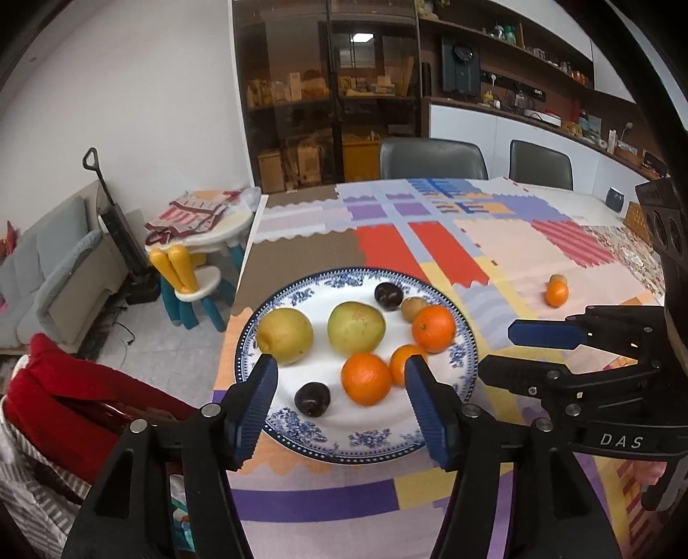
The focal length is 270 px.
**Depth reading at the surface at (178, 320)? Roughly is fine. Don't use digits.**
One hundred twenty-eight centimetres.

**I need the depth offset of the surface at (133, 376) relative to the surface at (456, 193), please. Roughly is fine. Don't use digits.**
Forty-seven centimetres.

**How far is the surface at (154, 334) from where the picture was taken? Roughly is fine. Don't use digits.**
One hundred twenty-five centimetres.

